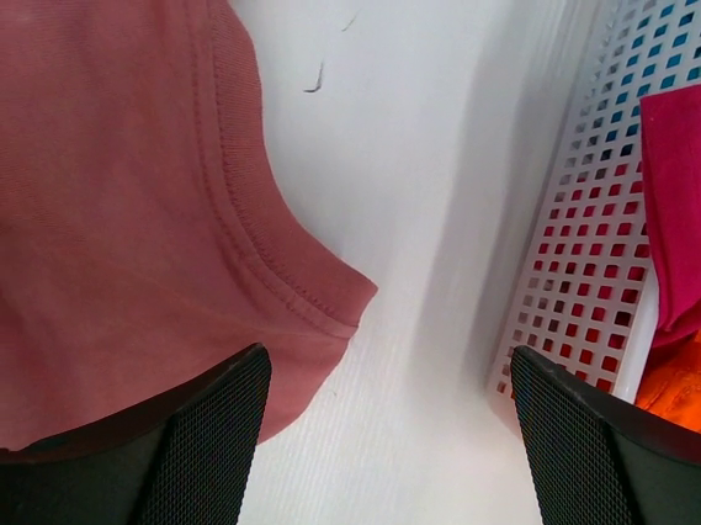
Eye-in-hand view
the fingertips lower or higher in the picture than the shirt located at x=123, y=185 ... lower
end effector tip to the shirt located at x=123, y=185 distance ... 11 cm
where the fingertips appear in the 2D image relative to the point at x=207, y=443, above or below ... above
